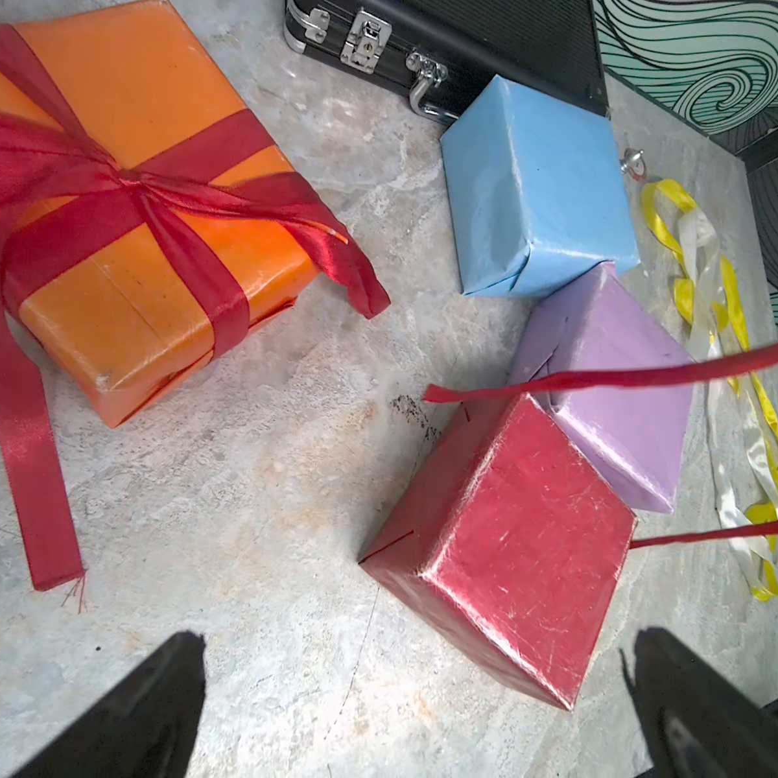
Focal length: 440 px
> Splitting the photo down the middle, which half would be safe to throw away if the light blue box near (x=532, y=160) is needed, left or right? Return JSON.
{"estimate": "left"}
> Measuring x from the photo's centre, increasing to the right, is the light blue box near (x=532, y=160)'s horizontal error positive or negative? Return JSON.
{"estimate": "positive"}
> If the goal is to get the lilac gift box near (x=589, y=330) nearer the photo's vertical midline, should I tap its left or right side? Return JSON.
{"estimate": "right"}
